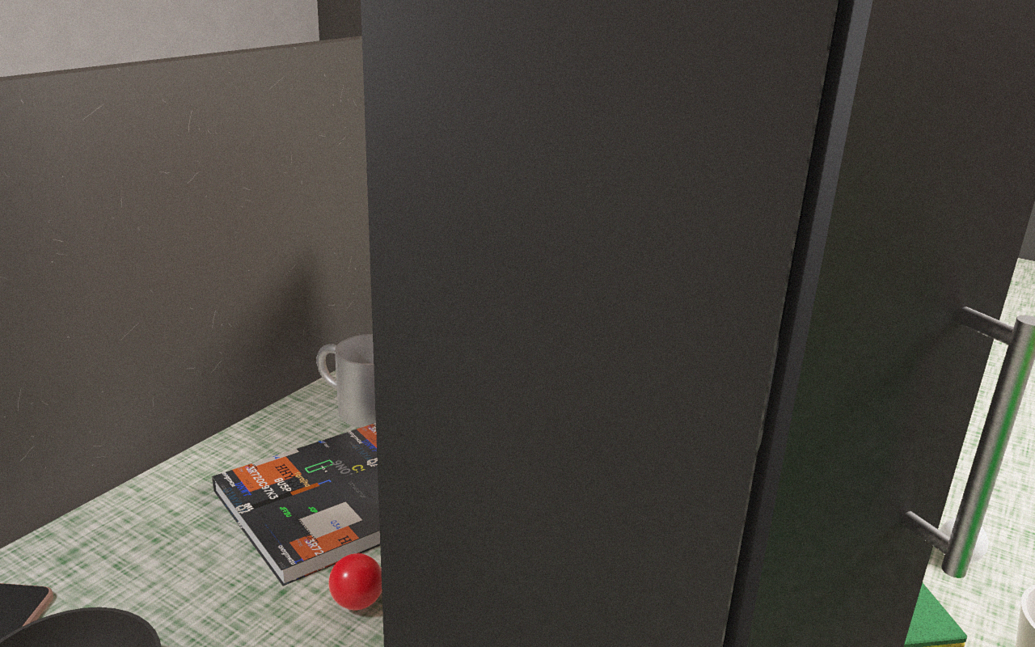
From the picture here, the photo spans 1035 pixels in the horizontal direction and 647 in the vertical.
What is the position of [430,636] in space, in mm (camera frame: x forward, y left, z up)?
(510, 51, -184)

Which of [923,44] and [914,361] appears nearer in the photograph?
[923,44]

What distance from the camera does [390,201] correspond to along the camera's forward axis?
0.41m

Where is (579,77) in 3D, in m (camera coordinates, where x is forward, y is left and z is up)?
(0.348, -0.025, 0.099)

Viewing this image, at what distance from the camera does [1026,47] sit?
338mm

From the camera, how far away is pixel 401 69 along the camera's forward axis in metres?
0.38

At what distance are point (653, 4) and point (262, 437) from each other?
706 millimetres

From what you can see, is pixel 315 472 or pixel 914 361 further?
pixel 315 472

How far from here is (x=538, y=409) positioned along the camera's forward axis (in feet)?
1.37

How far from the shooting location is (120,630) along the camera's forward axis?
61.8cm

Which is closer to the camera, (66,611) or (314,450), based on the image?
(66,611)

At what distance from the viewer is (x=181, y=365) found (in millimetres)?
946

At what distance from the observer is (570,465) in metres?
0.42

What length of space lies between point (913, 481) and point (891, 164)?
175mm

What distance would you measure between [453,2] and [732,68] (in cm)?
11.9

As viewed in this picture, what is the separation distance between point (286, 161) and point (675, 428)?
73.4 cm

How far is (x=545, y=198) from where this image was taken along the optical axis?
1.228 feet

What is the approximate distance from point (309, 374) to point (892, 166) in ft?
2.97

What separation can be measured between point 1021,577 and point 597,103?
650 millimetres

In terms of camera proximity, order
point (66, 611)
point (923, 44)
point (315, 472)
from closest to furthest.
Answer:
point (923, 44), point (66, 611), point (315, 472)

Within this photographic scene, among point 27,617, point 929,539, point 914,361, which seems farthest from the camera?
point 27,617

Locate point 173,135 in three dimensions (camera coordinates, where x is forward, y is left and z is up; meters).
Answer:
(0.864, 0.342, 0.187)

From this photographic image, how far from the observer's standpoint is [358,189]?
1.11 m
